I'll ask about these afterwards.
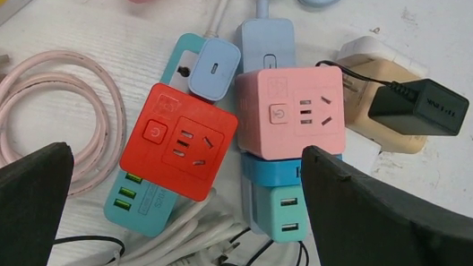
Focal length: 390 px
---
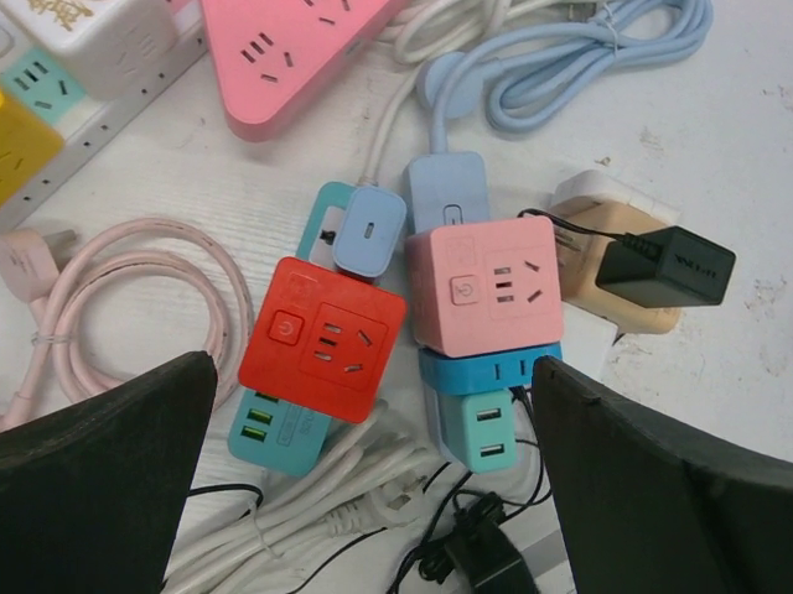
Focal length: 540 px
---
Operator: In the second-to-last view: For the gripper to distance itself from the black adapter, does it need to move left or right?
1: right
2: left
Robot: 2
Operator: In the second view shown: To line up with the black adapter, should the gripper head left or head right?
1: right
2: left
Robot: 1
